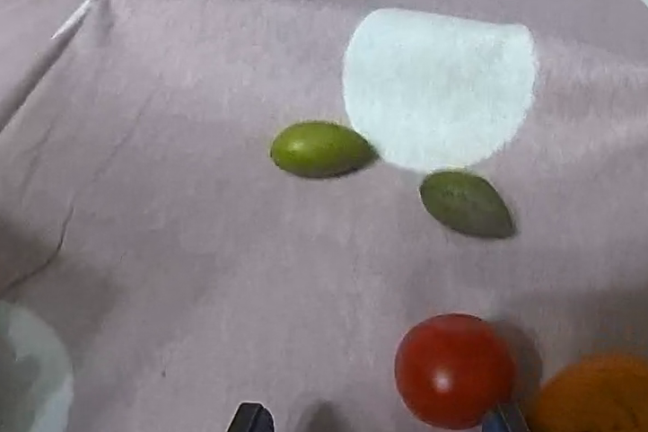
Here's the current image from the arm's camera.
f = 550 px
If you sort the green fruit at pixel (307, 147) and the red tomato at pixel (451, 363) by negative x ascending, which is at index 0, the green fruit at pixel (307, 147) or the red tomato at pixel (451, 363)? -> the red tomato
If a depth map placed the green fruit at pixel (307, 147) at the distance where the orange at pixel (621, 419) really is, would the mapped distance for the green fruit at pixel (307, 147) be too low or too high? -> too low
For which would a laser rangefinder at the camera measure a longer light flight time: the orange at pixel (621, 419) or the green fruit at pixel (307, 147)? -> the green fruit
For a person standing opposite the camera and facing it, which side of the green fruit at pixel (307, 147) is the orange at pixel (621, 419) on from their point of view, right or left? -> left
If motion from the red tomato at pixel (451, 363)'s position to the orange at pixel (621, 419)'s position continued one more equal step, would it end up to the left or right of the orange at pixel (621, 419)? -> right
